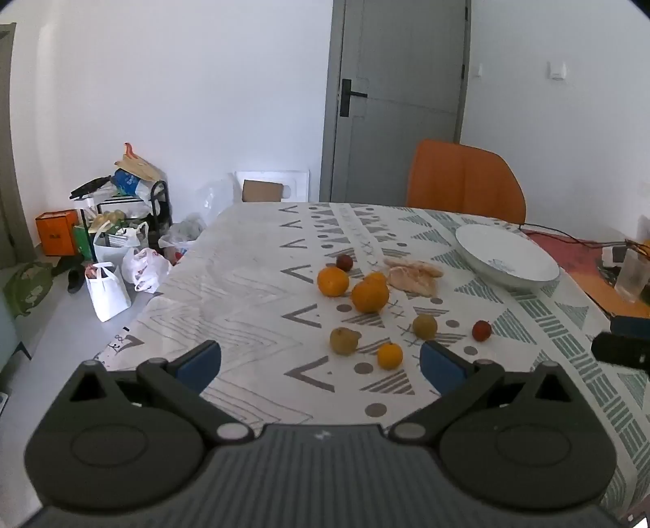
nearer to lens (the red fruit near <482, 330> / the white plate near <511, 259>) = The red fruit
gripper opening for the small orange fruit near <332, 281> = 1.5 inches
